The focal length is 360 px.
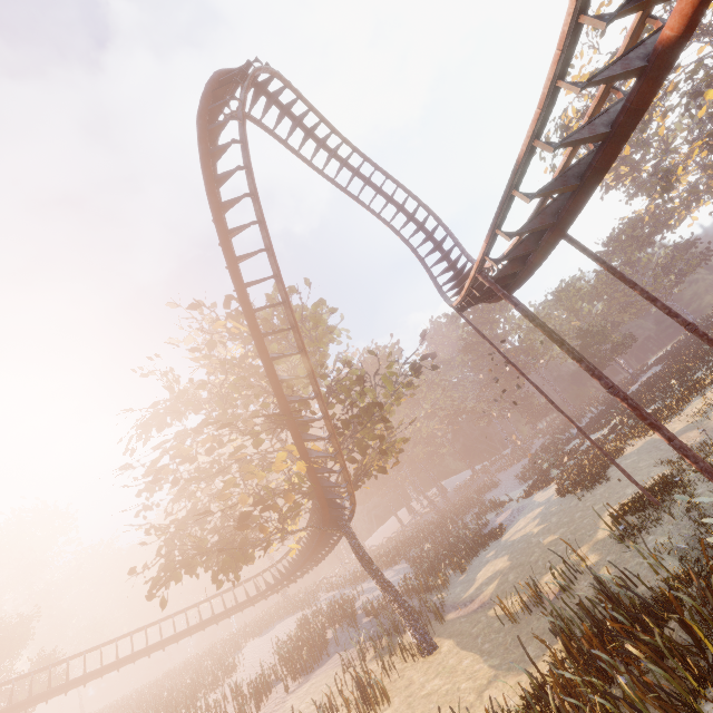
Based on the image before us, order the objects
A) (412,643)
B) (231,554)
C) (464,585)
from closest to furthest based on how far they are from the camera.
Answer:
(231,554)
(412,643)
(464,585)

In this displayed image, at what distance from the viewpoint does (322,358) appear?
20453mm

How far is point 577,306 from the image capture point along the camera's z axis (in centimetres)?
6744

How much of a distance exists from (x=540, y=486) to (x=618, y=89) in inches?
1213

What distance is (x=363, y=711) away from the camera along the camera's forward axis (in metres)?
12.9

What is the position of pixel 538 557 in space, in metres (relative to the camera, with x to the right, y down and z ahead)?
(8.97, 9.90, 17.55)

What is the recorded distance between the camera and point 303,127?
18.4 meters

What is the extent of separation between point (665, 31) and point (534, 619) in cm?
1629

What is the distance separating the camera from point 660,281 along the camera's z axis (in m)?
53.3

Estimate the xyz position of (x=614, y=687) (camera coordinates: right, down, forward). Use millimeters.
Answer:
(5689, 7310, 7863)

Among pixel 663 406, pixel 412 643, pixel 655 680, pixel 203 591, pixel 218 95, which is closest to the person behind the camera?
pixel 655 680

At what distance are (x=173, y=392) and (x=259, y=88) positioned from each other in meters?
14.2

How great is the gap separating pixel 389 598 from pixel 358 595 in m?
17.3

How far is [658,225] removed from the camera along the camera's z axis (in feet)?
167

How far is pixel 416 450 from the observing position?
59.8 meters

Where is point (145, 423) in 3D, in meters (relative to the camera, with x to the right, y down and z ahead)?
(-9.69, 3.09, 16.36)

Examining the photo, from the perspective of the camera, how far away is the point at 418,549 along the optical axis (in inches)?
1467

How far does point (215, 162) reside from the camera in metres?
12.2

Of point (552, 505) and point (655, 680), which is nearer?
point (655, 680)

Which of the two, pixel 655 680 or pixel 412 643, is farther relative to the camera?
pixel 412 643

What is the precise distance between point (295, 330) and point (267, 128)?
11.0 metres

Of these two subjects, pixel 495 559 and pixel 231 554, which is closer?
pixel 231 554

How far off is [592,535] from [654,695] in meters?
10.6
